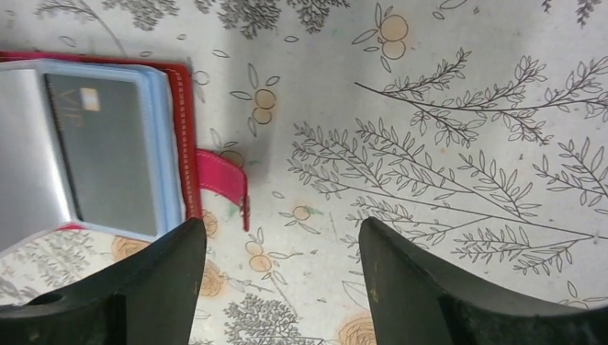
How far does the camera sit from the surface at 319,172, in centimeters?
It's about 18.6 cm away.
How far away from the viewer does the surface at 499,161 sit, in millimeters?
Roughly 165 mm from the viewpoint.
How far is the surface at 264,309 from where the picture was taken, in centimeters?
Around 23.1 cm.
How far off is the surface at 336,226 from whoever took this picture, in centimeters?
Looks like 19.6 cm.
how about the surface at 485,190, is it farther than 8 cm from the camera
Yes
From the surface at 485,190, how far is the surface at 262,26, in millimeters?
Looks like 117 mm.
